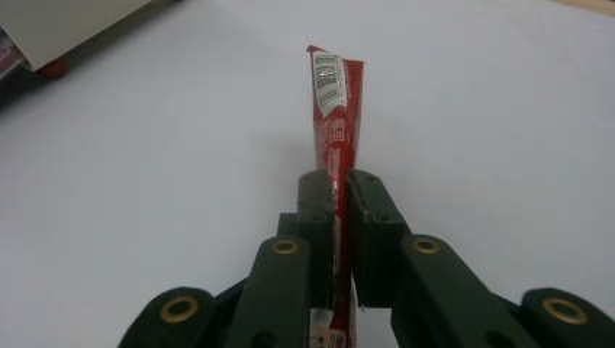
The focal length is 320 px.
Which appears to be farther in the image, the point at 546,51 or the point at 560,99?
the point at 546,51

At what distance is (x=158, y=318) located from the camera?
0.05 meters

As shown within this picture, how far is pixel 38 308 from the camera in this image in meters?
0.13

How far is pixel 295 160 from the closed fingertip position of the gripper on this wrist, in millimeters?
66

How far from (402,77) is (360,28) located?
6.5 centimetres

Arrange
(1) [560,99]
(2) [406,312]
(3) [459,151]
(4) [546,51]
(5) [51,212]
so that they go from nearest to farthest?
(2) [406,312] → (5) [51,212] → (3) [459,151] → (1) [560,99] → (4) [546,51]

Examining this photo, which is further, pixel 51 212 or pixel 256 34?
pixel 256 34

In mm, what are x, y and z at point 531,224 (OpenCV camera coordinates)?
(114, 25, 159)

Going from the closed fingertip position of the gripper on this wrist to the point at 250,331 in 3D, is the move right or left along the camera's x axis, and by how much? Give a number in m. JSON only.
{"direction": "left", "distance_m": 0.017}

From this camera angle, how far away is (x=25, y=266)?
0.14 meters

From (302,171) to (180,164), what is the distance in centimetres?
6.6

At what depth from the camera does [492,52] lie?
241 millimetres

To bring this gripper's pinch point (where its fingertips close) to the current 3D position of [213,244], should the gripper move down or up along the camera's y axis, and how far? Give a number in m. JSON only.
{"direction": "down", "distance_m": 0.026}

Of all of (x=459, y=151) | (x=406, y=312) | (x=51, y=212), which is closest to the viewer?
(x=406, y=312)

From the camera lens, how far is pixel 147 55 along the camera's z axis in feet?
0.73

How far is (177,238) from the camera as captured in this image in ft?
0.48

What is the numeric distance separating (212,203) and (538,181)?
17.7cm

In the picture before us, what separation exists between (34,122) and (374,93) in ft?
0.68

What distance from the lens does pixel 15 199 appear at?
155 mm

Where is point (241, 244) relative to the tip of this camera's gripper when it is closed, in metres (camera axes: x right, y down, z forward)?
(-0.039, 0.026, 0.034)

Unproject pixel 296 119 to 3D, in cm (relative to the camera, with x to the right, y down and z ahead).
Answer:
(-0.6, -3.3, 19.2)

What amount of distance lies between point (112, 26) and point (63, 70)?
6.0 centimetres

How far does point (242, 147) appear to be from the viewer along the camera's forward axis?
17.9 centimetres

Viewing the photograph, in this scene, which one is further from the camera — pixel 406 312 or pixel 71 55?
pixel 71 55

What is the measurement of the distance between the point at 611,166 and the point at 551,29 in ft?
0.48

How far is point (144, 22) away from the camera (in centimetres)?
24.7

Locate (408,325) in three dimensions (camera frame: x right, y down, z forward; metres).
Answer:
(0.022, 0.033, 0.068)
